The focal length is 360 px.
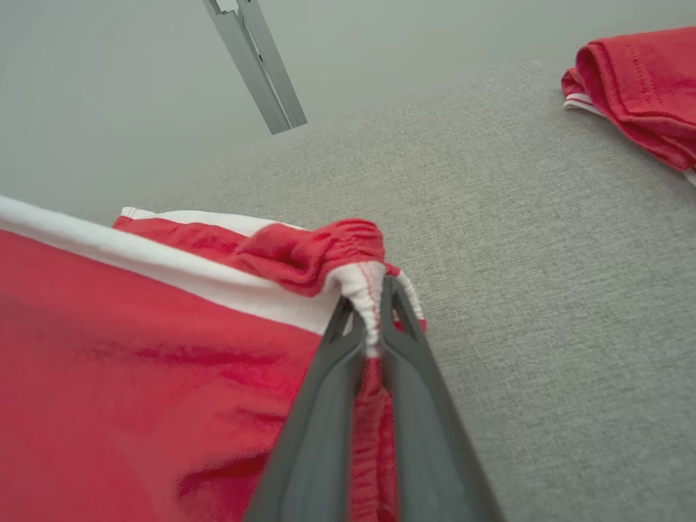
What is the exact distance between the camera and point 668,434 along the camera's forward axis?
107 mm

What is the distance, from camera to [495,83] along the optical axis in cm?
30.5

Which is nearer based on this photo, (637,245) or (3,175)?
(637,245)

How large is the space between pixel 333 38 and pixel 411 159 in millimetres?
463

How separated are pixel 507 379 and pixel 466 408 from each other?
1.9cm

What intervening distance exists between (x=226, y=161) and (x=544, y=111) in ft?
0.95

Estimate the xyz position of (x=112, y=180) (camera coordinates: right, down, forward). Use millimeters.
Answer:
(-500, -170, 764)

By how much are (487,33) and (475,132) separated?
0.48m

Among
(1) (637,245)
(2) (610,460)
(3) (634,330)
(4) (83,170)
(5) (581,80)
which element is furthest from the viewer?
(4) (83,170)

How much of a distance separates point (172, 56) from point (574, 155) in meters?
0.66

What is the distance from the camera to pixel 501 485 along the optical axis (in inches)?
4.47

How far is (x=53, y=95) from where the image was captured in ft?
2.10

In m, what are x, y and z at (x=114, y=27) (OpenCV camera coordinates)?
(-0.379, -0.381, 0.572)

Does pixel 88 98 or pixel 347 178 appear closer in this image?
pixel 347 178

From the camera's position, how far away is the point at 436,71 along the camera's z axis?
62.8cm

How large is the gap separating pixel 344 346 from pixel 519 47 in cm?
71.9

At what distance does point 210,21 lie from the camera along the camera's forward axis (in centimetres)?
57.3

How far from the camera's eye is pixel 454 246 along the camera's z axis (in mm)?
180

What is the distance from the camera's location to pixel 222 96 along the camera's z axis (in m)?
0.65

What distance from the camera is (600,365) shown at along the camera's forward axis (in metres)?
0.12

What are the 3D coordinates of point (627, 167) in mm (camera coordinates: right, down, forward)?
(148, -49, 181)

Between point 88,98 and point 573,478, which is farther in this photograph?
point 88,98

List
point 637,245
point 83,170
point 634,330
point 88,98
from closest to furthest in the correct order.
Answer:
point 634,330, point 637,245, point 88,98, point 83,170
